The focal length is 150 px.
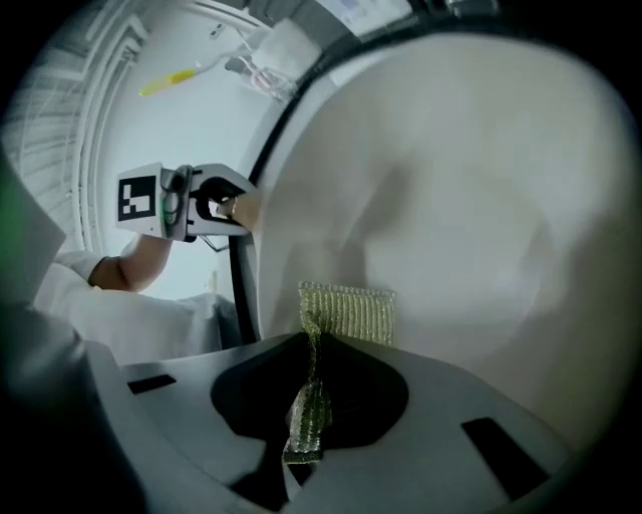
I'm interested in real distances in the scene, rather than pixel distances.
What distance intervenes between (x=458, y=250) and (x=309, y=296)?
127mm

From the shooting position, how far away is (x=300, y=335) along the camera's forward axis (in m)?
0.101

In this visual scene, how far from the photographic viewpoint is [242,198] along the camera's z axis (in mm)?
180

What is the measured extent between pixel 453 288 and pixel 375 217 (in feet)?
0.320

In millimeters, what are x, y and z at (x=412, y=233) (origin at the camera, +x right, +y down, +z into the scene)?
(87, -22, 128)

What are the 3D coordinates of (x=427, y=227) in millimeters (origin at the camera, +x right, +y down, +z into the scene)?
(97, -26, 118)

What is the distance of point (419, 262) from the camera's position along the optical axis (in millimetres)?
120

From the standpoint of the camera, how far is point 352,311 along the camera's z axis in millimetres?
116

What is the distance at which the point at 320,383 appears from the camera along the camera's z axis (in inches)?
3.95

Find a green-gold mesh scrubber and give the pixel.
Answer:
(346, 312)

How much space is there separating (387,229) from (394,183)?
48mm

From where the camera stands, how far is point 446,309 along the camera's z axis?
9.5 cm

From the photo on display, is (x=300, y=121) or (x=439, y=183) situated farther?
(x=300, y=121)

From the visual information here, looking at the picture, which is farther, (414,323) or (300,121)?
(300,121)

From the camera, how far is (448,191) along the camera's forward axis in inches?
4.08

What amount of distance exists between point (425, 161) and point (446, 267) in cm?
10.1

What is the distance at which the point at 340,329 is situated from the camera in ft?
0.365

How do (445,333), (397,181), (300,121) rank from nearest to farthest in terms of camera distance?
(445,333) → (397,181) → (300,121)
